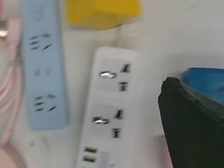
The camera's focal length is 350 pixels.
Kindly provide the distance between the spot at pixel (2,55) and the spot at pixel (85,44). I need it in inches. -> approx. 4.2 in
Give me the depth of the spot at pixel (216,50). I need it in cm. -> approx. 41.6 cm
